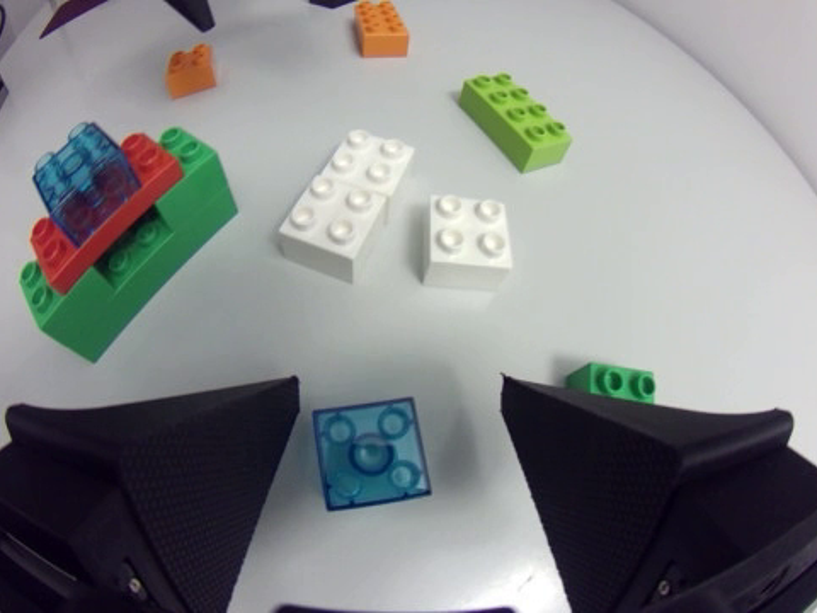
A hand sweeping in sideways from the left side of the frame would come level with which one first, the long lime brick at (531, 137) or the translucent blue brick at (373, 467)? The translucent blue brick.
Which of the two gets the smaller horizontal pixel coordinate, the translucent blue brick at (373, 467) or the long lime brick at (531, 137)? The translucent blue brick.
